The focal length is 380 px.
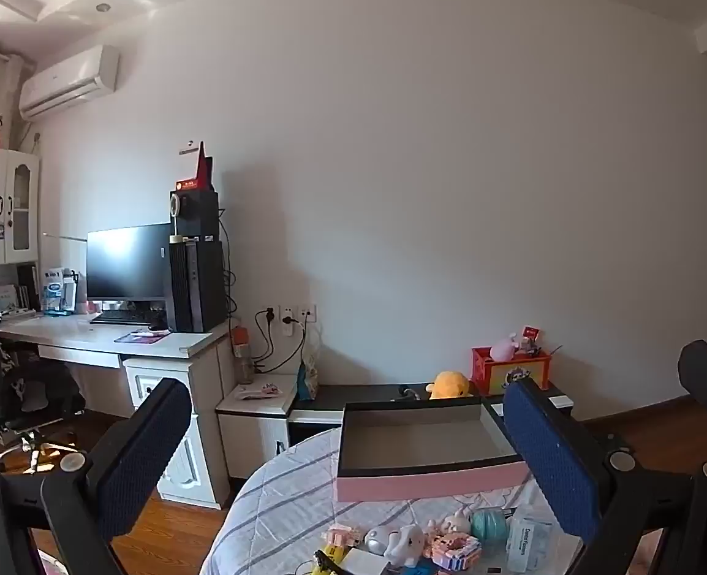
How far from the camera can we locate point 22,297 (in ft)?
5.71

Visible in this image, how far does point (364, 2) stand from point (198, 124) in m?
1.09

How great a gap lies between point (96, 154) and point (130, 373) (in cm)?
136.5

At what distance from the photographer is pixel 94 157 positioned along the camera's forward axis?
1.72 metres

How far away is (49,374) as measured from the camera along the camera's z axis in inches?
55.96

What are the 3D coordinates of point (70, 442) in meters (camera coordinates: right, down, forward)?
(-1.571, 0.894, 1.534)

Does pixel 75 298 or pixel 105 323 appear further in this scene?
pixel 75 298

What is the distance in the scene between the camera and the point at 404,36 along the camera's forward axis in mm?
1584

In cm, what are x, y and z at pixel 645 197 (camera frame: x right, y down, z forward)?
(163.6, -48.0, 159.4)

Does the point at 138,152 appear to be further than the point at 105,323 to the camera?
Yes

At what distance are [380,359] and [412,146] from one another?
100.2 cm

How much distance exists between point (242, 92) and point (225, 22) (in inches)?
19.58

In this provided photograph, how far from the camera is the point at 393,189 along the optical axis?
1669 millimetres

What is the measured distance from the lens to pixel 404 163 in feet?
5.43

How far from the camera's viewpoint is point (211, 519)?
124.4 cm

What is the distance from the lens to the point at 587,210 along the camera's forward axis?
1.63 m

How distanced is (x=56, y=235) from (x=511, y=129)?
2.66m

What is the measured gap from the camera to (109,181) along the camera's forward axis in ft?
5.68

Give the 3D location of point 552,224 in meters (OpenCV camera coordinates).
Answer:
(0.975, -0.298, 1.646)

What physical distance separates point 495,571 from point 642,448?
1.85 meters
